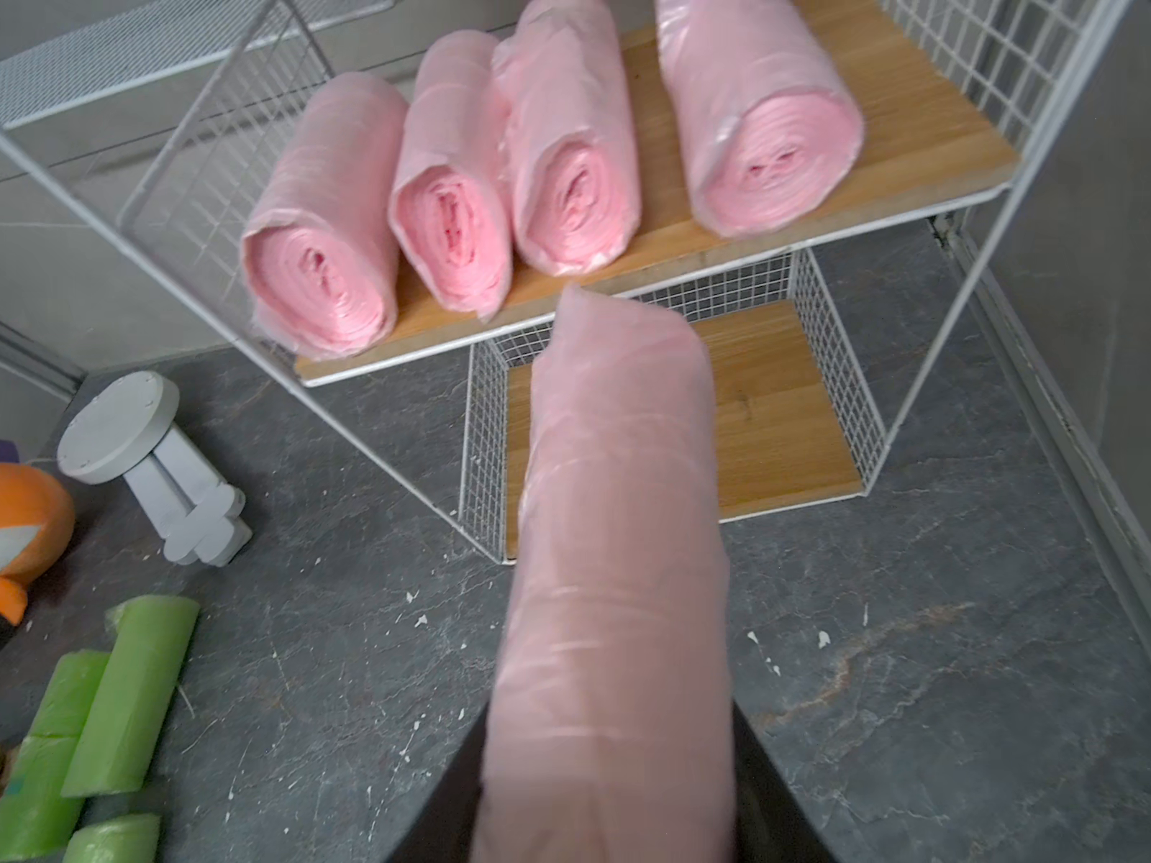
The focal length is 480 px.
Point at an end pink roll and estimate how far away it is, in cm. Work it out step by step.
Location: (449, 202)
Opposite edges: (395, 177), (503, 174)
Size in pixels = √((503 − 395)² + (177 − 174)²) = 108 px
Actual size ≈ 3.4 cm
Distance from the camera = focal length × actual size / size in pixels = 480 × 3.4 / 108 = 15.1 cm
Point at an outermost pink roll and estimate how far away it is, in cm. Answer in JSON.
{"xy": [320, 249], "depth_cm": 17.7}
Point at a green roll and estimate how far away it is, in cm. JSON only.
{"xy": [152, 621], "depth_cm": 41.6}
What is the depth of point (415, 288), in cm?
21.1
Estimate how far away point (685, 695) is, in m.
0.07
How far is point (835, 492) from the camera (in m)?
0.37
